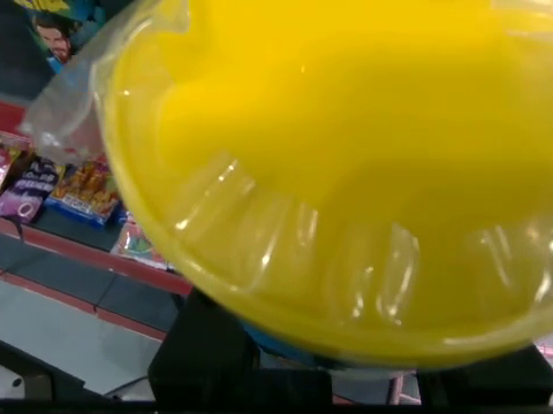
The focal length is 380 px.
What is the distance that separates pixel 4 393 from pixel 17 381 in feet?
0.04

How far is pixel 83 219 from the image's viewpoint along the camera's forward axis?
0.83m

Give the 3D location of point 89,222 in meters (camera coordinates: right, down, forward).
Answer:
(-0.397, 0.033, 0.831)

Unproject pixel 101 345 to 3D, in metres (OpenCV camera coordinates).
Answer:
(-0.526, 0.421, 1.178)

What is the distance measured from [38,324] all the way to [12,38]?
39.85 inches

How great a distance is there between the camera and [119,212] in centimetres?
83.9

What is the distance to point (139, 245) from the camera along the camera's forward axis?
791 mm

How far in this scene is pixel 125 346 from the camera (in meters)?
1.17

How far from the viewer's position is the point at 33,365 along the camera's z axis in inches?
15.62

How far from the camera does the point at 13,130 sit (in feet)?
1.47

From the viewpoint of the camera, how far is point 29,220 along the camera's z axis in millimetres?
856

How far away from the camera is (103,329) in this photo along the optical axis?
3.935ft

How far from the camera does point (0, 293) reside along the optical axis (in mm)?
1295

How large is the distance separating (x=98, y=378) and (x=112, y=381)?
43mm

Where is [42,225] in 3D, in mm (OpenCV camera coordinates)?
(-506, 41, 851)
